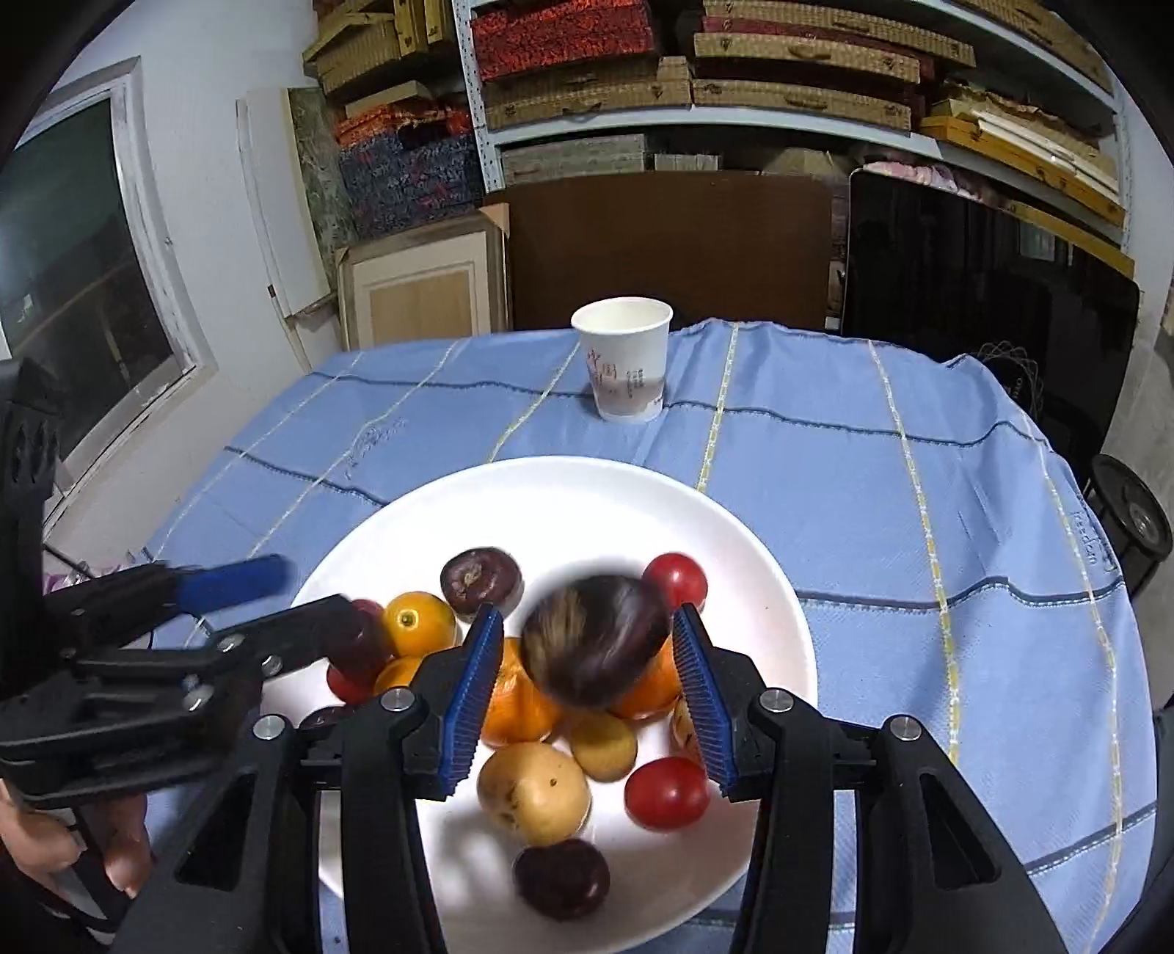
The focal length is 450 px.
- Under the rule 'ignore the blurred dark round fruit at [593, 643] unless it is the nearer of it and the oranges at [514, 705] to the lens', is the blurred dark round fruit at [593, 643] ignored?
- no
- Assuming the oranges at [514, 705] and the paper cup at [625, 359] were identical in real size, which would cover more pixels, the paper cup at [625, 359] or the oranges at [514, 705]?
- the oranges
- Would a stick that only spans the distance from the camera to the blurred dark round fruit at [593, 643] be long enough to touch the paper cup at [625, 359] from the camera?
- no
